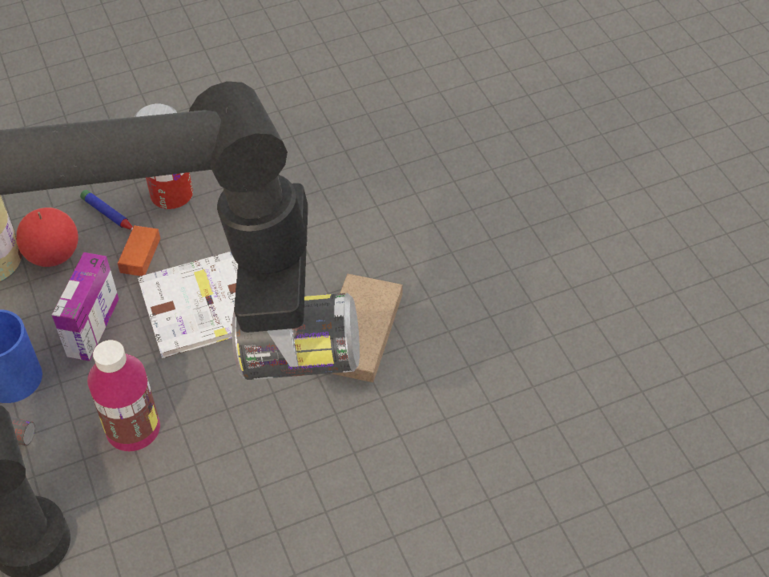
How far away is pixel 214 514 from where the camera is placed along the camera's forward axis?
1224 millimetres

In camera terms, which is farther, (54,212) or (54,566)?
(54,212)

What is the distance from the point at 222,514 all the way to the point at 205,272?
316mm

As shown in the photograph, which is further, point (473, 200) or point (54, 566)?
point (473, 200)

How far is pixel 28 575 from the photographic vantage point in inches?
46.19

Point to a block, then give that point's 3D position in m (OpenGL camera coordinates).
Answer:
(138, 251), at (-0.291, 0.044, -1.423)

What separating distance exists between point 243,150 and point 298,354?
10.22 inches

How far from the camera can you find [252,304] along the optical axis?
3.264 ft

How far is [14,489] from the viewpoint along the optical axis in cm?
107.0

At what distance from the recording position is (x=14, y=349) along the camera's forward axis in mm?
1257

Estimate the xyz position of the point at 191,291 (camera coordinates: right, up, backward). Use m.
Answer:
(-0.223, -0.003, -1.395)

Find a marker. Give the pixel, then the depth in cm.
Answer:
(106, 209), 147.5 cm

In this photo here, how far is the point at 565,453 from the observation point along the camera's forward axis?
126.5cm

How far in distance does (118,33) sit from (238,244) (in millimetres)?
829

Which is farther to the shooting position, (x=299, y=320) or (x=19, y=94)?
(x=19, y=94)

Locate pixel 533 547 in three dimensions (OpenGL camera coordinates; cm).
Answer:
(14.9, -25.8, -119.7)

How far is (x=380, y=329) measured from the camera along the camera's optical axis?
1.345 metres

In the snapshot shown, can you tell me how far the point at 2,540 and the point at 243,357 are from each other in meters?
0.310

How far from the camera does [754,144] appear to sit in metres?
1.551
